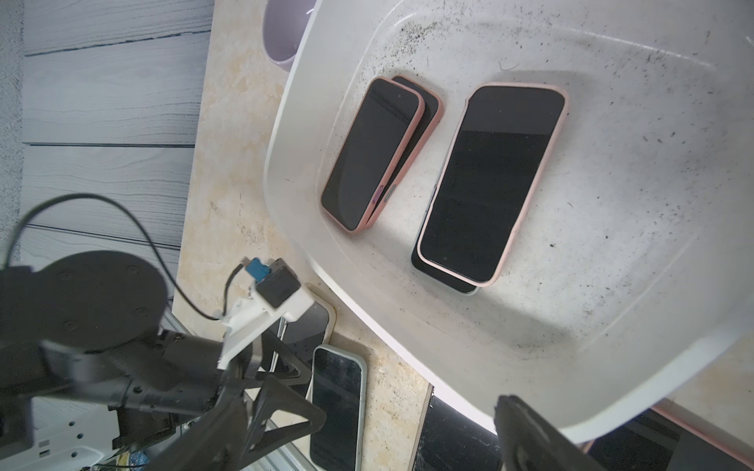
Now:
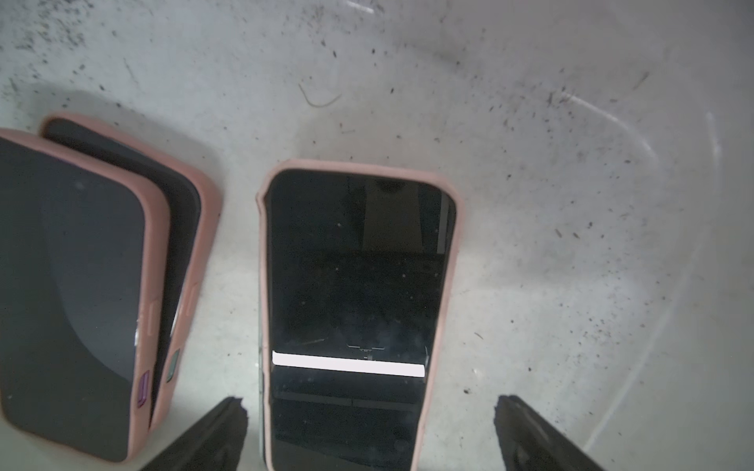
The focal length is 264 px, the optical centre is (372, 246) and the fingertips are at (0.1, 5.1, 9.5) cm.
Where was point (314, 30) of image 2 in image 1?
[514, 38]
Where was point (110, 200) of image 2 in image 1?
[408, 101]
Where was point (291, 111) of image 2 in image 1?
[491, 73]
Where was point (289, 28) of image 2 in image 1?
[502, 38]
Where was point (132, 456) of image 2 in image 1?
[357, 230]
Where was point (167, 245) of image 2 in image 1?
[416, 127]
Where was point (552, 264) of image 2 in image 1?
[637, 159]
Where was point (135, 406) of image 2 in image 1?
[371, 202]
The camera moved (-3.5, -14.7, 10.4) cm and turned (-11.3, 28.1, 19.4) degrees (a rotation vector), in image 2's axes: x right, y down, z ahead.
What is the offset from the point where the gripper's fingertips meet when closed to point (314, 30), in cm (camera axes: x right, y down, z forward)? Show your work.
Match in image 1: (514, 38)
Lens distortion: small, but non-square pixels can throw off triangulation
Depth by eye ≈ 10.1 cm
Right of the camera ≈ -2.2 cm
Down from the camera ≈ -7.7 cm
From the fingertips = (right, down, depth) - fingertips = (-2.2, -7.7, 10.1) - (0.1, 5.1, 9.5) = (-2.3, -12.8, 0.6) cm
Would closing now pinch that exact spot? no
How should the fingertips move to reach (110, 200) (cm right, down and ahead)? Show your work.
Match in image 1: (408, 101)
Lens distortion: small, but non-square pixels can throw off triangulation
Depth by eye ≈ 10.5 cm
Right of the camera = (x - centre x) * depth / focal length = (110 - 372) * 10.5 / 264 = -10.4 cm
Down from the camera = (y - centre y) * depth / focal length = (200 - 246) * 10.5 / 264 = -1.8 cm
From the fingertips = (right, down, depth) - fingertips = (-10.4, -1.8, 10.5) - (0.1, 5.1, 9.5) = (-10.5, -6.9, 1.0) cm
Would closing now pinch that exact spot? no
